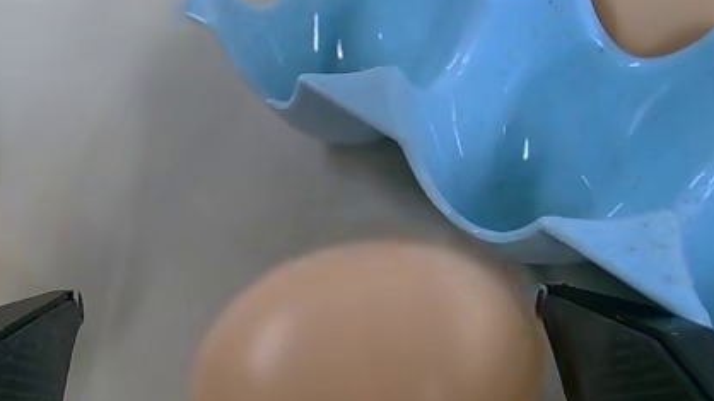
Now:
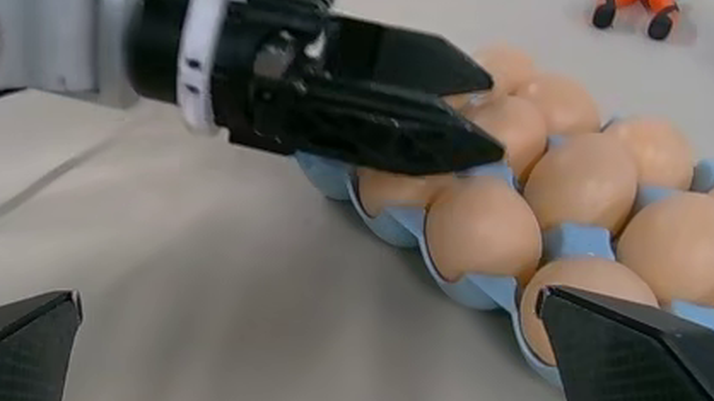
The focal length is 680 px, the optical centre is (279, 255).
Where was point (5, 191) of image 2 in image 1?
out of view
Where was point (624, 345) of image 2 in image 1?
on the gripper
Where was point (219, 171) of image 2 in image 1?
[99, 98]
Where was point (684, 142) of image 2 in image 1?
out of view
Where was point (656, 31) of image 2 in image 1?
out of view
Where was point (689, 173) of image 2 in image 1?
out of view
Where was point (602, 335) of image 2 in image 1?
on the gripper
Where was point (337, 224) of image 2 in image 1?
[371, 178]
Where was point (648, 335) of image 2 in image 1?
on the gripper
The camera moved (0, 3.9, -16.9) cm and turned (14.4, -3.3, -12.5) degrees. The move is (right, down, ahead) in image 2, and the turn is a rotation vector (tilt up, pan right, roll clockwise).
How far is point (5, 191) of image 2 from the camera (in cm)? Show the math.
Match in image 1: out of view, so can't triangulate
Depth ≈ 32.6 cm
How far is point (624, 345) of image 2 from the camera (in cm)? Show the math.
Match in image 1: it moves with the camera, so can't triangulate
Depth ≈ 8.1 cm
